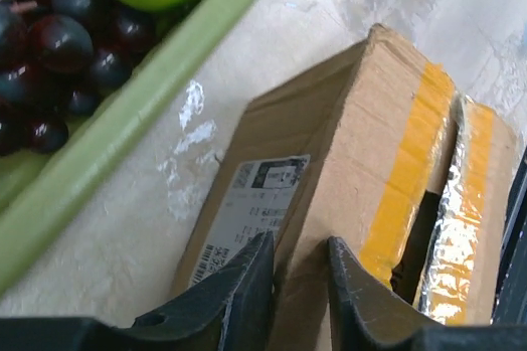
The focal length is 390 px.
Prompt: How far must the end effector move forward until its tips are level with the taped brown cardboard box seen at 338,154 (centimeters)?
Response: 2.8cm

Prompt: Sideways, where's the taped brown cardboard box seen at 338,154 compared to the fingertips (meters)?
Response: right: 0.015m

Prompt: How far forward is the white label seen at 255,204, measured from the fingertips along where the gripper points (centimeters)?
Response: 3.5cm

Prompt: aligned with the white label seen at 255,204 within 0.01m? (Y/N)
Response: N

